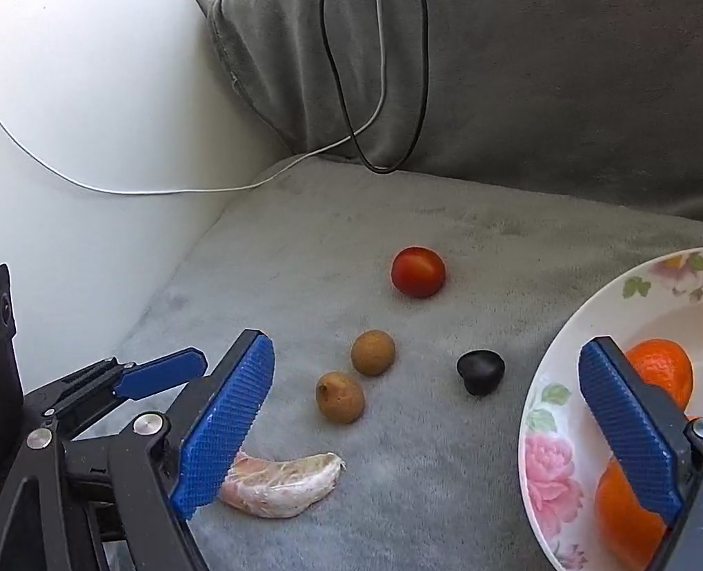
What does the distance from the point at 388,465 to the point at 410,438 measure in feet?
0.064

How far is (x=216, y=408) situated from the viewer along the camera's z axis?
0.086m

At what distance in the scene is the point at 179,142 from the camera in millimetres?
397

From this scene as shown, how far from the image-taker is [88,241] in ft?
1.170

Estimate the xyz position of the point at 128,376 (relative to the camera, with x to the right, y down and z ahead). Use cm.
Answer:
(-13.1, 5.7, 22.1)

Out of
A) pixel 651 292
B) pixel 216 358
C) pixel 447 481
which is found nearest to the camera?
pixel 651 292

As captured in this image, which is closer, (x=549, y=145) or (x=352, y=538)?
(x=352, y=538)

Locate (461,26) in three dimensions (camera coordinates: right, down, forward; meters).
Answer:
(0.064, -0.157, 0.218)

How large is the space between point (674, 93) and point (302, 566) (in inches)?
12.97

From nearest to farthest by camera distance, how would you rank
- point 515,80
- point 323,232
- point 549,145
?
1. point 515,80
2. point 549,145
3. point 323,232

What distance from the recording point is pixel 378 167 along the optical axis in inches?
14.55

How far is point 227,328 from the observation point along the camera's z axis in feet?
1.100

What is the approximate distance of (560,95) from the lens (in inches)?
8.55

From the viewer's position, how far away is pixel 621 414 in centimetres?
7.7

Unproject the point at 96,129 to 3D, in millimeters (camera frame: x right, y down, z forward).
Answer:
(-248, -133, 330)

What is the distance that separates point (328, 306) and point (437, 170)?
155mm

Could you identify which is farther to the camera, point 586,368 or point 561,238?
point 561,238

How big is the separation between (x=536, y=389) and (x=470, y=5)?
214mm

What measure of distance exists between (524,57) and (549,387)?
188 millimetres

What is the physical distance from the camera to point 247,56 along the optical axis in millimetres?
365

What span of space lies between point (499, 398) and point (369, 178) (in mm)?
228

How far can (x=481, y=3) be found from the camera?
19.6 cm

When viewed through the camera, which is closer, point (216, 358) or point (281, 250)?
point (216, 358)
